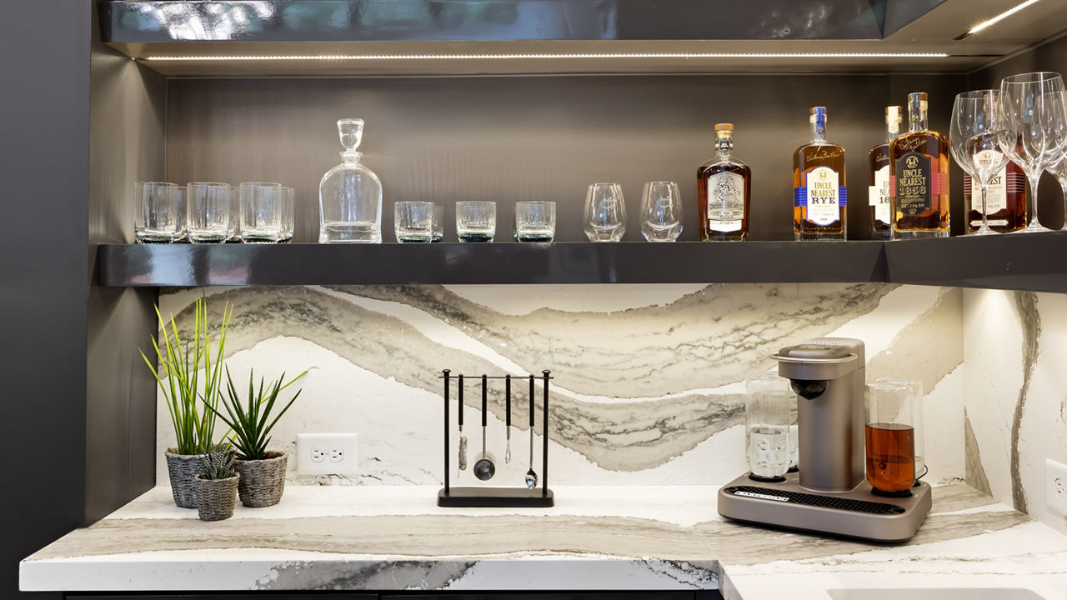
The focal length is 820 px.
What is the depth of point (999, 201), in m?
1.455
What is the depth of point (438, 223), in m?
1.749
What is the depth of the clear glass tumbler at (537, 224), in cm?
167.8
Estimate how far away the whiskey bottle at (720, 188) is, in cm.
171.9
